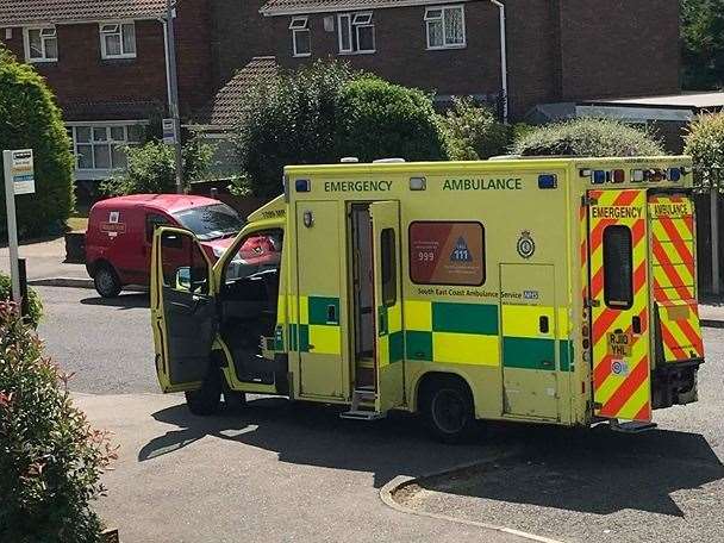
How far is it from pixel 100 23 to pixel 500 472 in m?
32.9

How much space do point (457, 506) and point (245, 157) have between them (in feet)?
59.9

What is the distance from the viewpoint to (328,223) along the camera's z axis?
1262 centimetres

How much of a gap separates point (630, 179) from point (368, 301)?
2.71 m

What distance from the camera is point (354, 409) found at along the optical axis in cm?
1267

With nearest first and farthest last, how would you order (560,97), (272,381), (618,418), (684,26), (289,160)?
(618,418) → (272,381) → (289,160) → (560,97) → (684,26)

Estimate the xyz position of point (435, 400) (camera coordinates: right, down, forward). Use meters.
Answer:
(0.64, 1.13, 12.38)

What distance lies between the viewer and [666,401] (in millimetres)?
11576

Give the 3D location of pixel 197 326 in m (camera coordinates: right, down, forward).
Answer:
(-1.63, 0.55, 14.01)

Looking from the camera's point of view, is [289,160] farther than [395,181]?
Yes

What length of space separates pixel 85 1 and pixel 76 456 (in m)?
36.3

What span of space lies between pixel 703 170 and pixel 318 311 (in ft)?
35.0

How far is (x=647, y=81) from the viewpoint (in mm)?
38863

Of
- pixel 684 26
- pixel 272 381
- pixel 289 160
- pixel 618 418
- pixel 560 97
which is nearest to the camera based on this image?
pixel 618 418

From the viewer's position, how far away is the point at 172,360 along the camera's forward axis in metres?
13.8

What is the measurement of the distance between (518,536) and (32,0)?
122 ft

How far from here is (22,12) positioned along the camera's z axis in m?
42.8

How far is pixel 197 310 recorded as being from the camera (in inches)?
551

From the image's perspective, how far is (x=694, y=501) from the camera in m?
10.2

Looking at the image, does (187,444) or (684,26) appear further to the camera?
(684,26)

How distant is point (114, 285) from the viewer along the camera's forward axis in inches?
950

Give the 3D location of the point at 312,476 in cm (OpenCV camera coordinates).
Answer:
(-40, 166, 1141)
